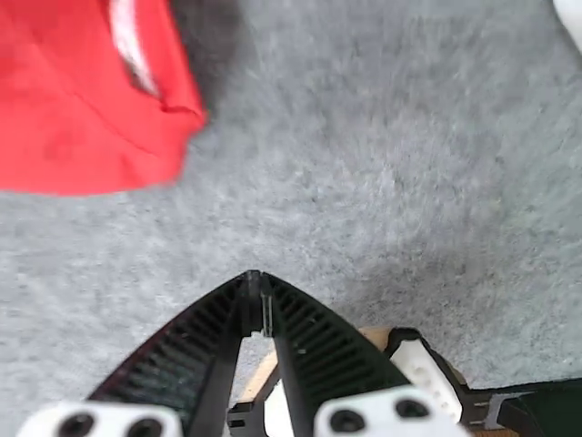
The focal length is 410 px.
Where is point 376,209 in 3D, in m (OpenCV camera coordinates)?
(0.043, -0.002, 0.184)

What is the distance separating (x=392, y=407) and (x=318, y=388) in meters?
0.015

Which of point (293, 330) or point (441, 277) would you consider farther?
point (441, 277)

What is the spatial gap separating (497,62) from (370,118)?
50 millimetres

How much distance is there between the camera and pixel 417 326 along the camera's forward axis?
217 millimetres

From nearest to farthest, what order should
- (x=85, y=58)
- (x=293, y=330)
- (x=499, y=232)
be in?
1. (x=293, y=330)
2. (x=85, y=58)
3. (x=499, y=232)

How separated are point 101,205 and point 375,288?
0.440 ft

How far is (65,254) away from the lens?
19.1cm

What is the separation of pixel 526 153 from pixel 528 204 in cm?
2.6

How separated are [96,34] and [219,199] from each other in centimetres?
7.8

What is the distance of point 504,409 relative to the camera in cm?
25.1

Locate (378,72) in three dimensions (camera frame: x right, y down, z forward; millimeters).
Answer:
(37, -54, 156)

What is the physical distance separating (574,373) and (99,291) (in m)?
0.269

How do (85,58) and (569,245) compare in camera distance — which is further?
(569,245)

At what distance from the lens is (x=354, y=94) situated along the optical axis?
0.159 meters

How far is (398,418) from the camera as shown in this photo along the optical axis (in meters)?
0.074

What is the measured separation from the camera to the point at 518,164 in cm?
17.6

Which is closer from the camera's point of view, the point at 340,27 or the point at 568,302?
the point at 340,27

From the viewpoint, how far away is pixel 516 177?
7.06 inches

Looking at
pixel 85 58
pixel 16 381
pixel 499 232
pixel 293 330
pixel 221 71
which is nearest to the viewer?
pixel 293 330

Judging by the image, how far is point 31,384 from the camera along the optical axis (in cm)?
23.1

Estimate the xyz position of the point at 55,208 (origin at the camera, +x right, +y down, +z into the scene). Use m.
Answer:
(-0.098, -0.003, 0.180)

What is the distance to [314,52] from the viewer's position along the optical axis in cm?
15.2
